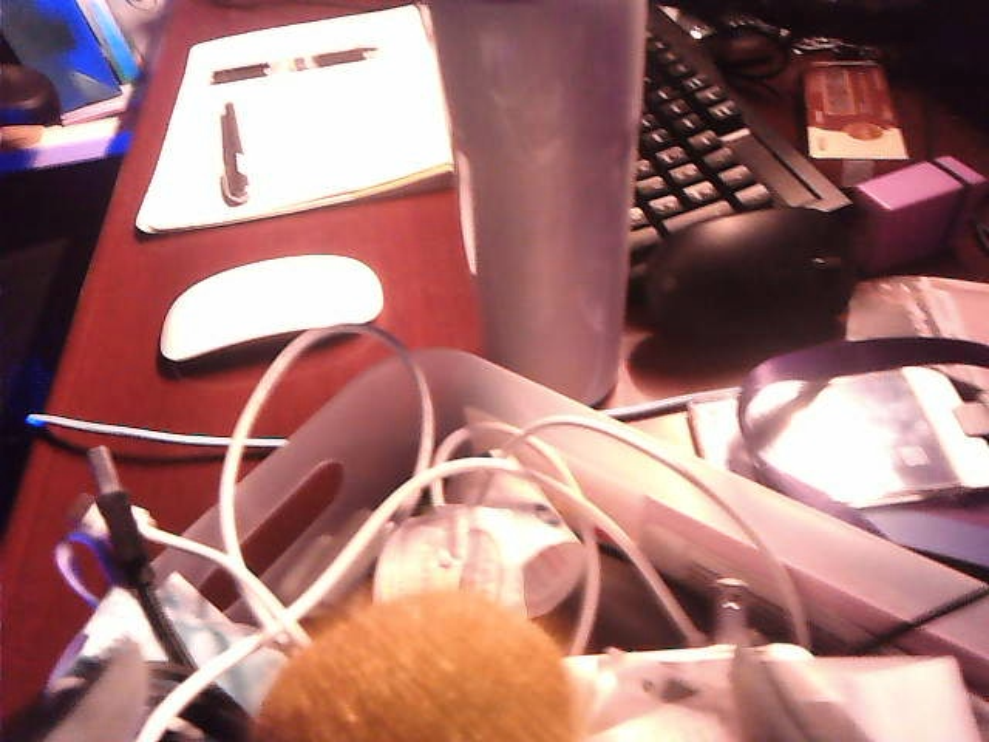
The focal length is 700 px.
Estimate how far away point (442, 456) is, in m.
0.22
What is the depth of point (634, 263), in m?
0.35
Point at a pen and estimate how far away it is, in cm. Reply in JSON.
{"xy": [329, 62], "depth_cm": 58.7}
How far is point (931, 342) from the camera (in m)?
0.30
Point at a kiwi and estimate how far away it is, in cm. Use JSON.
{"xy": [414, 670], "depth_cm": 13.0}
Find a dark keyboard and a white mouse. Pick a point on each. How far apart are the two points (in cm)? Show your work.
Dark keyboard: at (711, 147), depth: about 38.8 cm
White mouse: at (271, 303), depth: about 37.4 cm
Offset in the image plane: about 25.3 cm
Depth offset = 38.8 - 37.4 = 1.4 cm
Straight-line distance = sqrt(offset in the image plane^2 + depth offset^2) = sqrt(25.3^2 + 1.4^2) = 25.3 cm
